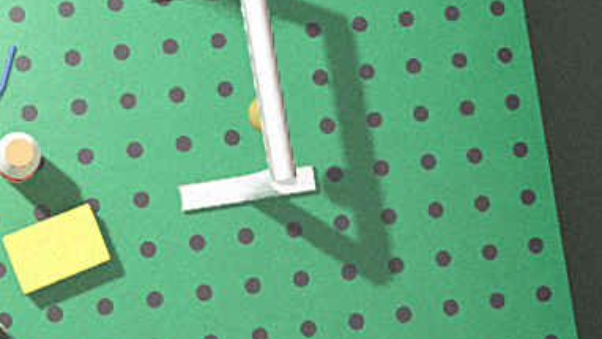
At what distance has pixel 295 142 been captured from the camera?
1585 millimetres

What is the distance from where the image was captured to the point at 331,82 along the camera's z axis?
5.249 feet

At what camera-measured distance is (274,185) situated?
4.502 feet

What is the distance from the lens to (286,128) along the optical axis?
136.7 centimetres

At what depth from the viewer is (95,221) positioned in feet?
4.879

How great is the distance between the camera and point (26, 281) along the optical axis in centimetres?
146.4
